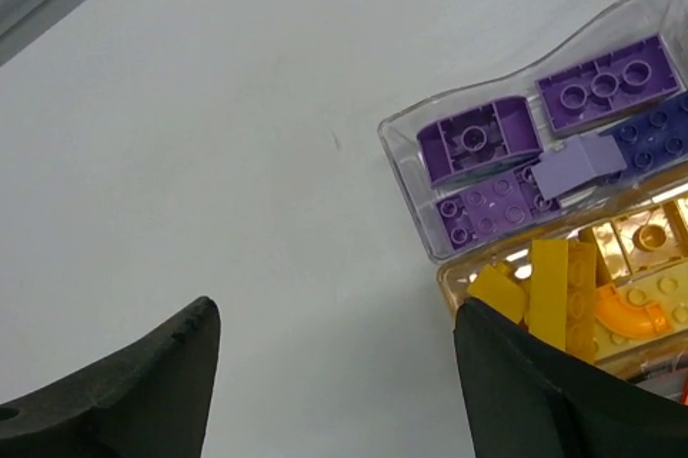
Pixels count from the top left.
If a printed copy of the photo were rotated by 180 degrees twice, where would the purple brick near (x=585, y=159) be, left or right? Right.
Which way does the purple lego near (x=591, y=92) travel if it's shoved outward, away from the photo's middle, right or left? Right.
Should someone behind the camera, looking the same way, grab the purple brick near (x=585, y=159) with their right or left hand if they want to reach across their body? Left.
